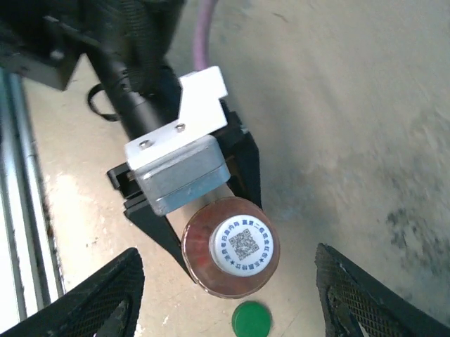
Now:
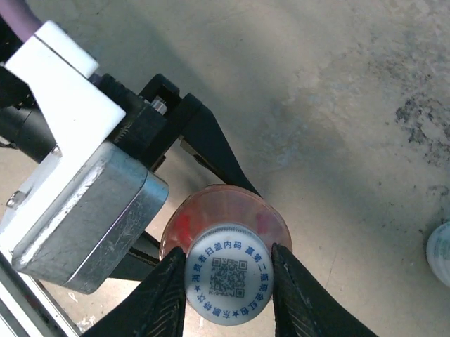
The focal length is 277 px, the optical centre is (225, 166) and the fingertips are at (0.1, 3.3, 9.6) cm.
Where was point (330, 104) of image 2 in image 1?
[338, 187]
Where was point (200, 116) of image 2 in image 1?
[250, 148]
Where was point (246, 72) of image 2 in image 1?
[282, 136]
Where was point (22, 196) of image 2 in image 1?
[149, 144]
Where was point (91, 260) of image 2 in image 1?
[176, 193]
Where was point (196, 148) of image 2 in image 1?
[239, 168]
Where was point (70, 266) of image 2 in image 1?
[165, 191]
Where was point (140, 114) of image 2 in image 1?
[232, 128]
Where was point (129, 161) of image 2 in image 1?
[219, 149]
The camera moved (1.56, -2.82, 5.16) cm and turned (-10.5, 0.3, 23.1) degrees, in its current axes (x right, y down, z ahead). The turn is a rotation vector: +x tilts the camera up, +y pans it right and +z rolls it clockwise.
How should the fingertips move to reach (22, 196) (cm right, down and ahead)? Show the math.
Same point in image 1: (149, 144)
Lens distortion: small
Corrected for the turn = (149, 144) rotated by (10.5, -0.3, -23.1) degrees = (133, 126)
Shift in x = 133 - 22 = 111 px
Pixels from centre = 133 - 225 = -92 px
Depth = (focal length * move right - pixels from centre * move ahead) / shift = (277 * 1.56 - (-92) * 5.16) / 111 = (432.12 - (-474.72)) / 111 = 906.84 / 111 = 8.2 cm
Right of the camera = (x - centre x) * depth / focal length = (22 - 225) * 8.2 / 277 = -6.0 cm
Down from the camera = (y - centre y) * depth / focal length = (196 - 166) * 8.2 / 277 = 0.9 cm
Offset = (right, down, depth) - fingertips = (-6.0, 0.9, 8.2) - (0.1, 3.3, 9.6) = (-6.1, -2.4, -1.4) cm
Between the fingers? no
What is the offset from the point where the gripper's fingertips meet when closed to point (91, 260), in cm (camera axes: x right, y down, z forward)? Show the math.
Same point in image 1: (176, 193)
Lens distortion: small
Corrected for the turn = (176, 193) rotated by (10.5, -0.3, -23.1) degrees = (179, 161)
Shift in y = 161 - 260 = -99 px
Pixels from centre = 161 - 166 = -5 px
Depth = (focal length * move down - pixels from centre * move ahead) / shift = (277 * (-2.82) - (-5) * 5.16) / (-99) = (-781.14 - (-25.8)) / (-99) = -755.34 / (-99) = 7.6 cm
Right of the camera = (x - centre x) * depth / focal length = (91 - 225) * 7.6 / 277 = -3.7 cm
Down from the camera = (y - centre y) * depth / focal length = (260 - 166) * 7.6 / 277 = 2.6 cm
Offset = (right, down, depth) - fingertips = (-3.7, 2.6, 7.6) - (0.1, 3.3, 9.6) = (-3.8, -0.7, -2.0) cm
Between the fingers? maybe
